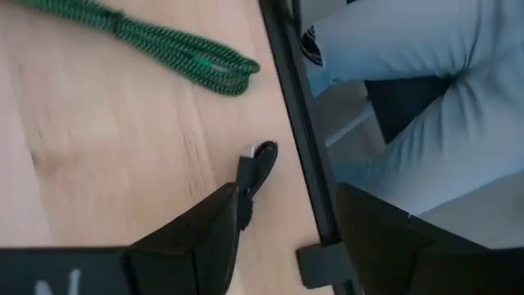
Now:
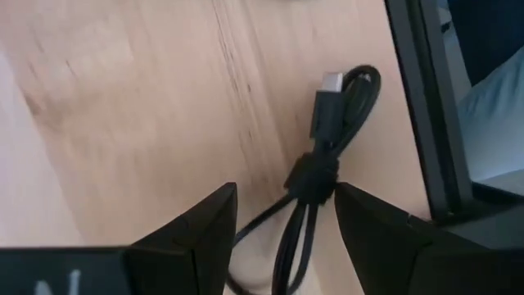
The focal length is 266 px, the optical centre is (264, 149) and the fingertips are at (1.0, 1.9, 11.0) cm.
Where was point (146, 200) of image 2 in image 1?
[115, 228]
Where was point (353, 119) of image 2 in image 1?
[261, 174]
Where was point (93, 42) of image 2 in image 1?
[90, 117]
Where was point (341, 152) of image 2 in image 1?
[254, 195]
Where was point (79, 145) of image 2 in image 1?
[66, 189]
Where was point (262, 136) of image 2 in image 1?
[204, 185]
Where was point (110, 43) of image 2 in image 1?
[102, 119]
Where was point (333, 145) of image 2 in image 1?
[249, 191]
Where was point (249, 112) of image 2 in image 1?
[196, 169]
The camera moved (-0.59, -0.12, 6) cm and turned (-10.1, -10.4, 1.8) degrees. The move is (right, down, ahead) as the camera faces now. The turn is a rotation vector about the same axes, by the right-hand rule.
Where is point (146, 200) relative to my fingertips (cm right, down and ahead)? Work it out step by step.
Match in image 1: (115, 228)
Lens distortion: small
Corrected for the turn = (115, 228) rotated by (10.1, 10.4, -1.8) degrees = (179, 178)
Disparity in x = 179 - 146 = 33 px
Pixels from centre = 179 - 264 = -85 px
Depth = (focal length × move right - pixels from centre × move ahead) / disparity = (266 × (-0.59) - (-85) × 6) / 33 = (-156.94 - (-510)) / 33 = 353.06 / 33 = 10.7 cm
Right of the camera = (x - centre x) × depth / focal length = (146 - 264) × 10.7 / 266 = -4.7 cm
Down from the camera = (y - centre y) × depth / focal length = (200 - 149) × 10.7 / 266 = 2.1 cm
From the fingertips = (right, down, depth) - fingertips = (-4.7, 2.1, 10.7) - (1.0, 1.9, 11.0) = (-5.7, 0.2, -0.3) cm
Between the fingers? no
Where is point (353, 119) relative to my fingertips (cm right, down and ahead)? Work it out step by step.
Match in image 1: (261, 174)
Lens distortion: small
Corrected for the turn = (261, 174) rotated by (10.1, 10.4, -1.8) degrees = (310, 126)
Disparity in x = 310 - 353 = -43 px
Pixels from centre = 310 - 264 = 46 px
Depth = (focal length × move right - pixels from centre × move ahead) / disparity = (266 × (-0.59) - 46 × 6) / (-43) = (-156.94 - 276) / (-43) = -432.94 / (-43) = 10.1 cm
Right of the camera = (x - centre x) × depth / focal length = (353 - 264) × 10.1 / 266 = 3.4 cm
Down from the camera = (y - centre y) × depth / focal length = (119 - 149) × 10.1 / 266 = -1.1 cm
From the fingertips = (right, down, depth) - fingertips = (3.4, -1.1, 10.1) - (1.0, 1.9, 11.0) = (2.4, -3.0, -0.9) cm
Between the fingers? no
